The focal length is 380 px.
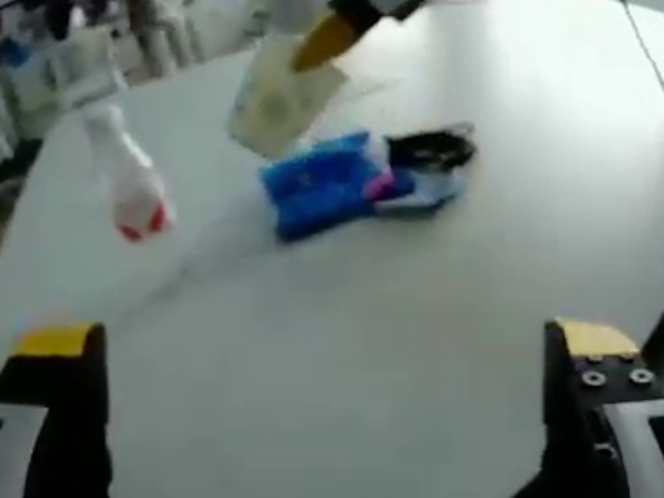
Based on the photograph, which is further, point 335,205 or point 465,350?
point 335,205

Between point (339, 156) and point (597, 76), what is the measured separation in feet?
1.929

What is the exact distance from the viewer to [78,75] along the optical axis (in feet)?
6.100

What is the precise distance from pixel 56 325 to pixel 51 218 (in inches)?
9.46

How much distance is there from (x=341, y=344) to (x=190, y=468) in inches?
5.64

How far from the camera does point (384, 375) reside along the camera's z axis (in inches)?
10.24

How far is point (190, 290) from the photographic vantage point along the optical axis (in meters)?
0.343

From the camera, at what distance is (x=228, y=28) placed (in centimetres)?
259.1

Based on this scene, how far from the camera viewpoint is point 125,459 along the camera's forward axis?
8.69 inches

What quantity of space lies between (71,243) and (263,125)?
0.341 meters

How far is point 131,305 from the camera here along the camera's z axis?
33.5cm

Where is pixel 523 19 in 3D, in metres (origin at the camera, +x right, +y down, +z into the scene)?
(0.629, -0.693, 0.954)

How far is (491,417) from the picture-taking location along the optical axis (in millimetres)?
221

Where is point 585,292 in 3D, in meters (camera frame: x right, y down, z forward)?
(0.209, 0.047, 0.271)

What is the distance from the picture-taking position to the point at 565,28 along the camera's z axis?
2.782 feet

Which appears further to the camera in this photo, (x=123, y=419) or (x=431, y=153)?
(x=431, y=153)

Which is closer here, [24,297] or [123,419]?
[123,419]

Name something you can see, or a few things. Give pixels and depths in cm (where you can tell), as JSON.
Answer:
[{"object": "red label", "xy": [154, 220], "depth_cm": 30.1}, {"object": "blue plastic packet", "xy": [328, 181], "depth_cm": 39.1}, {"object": "coiled black cable", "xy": [435, 149]}, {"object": "white round table", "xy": [322, 359], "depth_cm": 27.7}]
